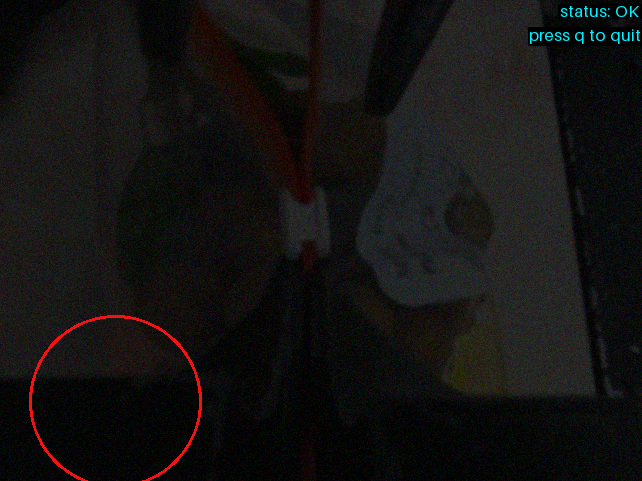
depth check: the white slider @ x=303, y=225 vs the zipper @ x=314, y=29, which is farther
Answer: The zipper.
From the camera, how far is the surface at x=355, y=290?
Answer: About 162 mm.
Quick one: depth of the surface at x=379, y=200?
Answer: About 167 mm.
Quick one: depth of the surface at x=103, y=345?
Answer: About 351 mm.
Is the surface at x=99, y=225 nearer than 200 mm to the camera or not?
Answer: No.
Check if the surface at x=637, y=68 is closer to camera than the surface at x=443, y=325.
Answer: No.
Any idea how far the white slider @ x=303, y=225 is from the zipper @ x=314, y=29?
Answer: About 64 mm.
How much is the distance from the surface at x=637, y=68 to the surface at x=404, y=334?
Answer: About 370 mm.
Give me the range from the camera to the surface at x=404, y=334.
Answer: About 169 mm.
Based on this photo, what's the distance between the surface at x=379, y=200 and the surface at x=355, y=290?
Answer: About 25 mm.
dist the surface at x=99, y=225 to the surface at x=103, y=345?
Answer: About 69 mm.
